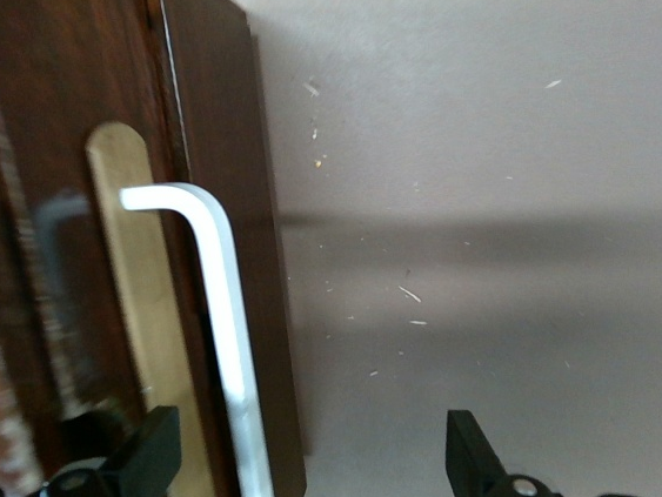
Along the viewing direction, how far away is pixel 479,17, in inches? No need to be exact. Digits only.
10
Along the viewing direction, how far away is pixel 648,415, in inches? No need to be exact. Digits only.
11
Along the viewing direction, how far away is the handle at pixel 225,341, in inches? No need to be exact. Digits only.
6
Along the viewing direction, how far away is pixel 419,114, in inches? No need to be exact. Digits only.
11
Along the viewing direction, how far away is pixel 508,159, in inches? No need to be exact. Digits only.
11
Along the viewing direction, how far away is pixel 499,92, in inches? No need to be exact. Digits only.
10
